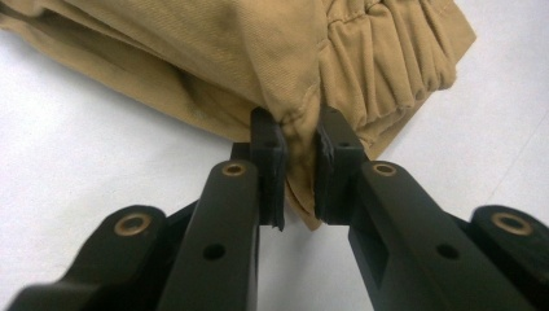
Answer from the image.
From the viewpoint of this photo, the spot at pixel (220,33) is 7 cm away.
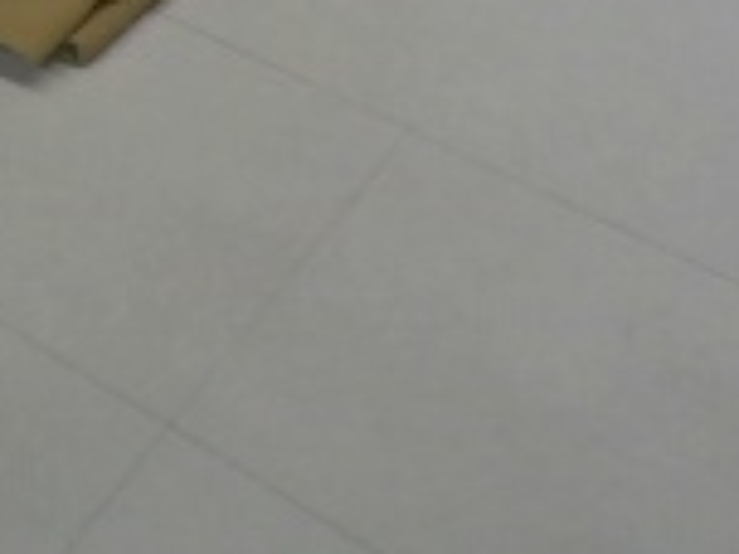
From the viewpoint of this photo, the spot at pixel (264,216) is 24 cm away.
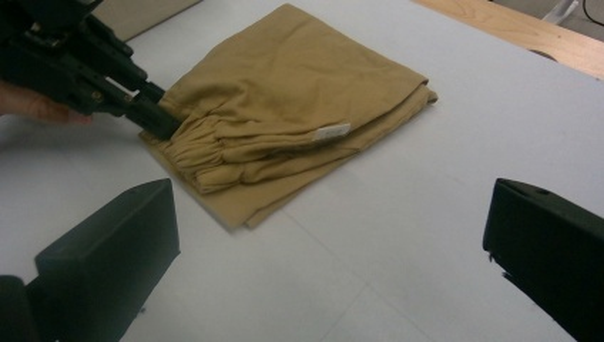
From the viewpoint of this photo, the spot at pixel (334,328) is 19 cm away.
